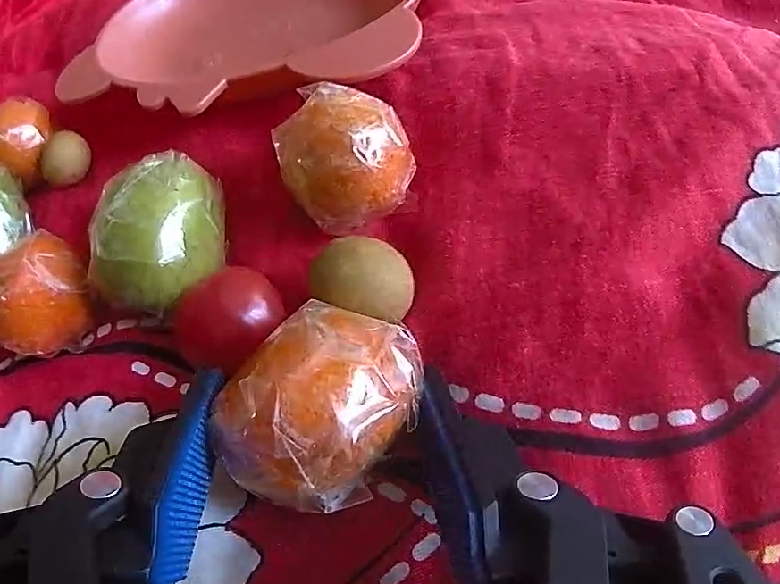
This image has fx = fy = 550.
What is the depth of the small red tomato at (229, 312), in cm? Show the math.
Physical size ~ 2.9 cm
Opposite edges: (185, 357), (264, 277)
Size in pixels = sqrt((264 - 185)**2 + (357 - 277)**2) = 112 px
Depth = focal length * physical size / size in pixels = 550 * 2.9 / 112 = 14.2 cm
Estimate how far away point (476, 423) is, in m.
0.09
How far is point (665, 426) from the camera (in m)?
0.09
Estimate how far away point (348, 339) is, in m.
0.10
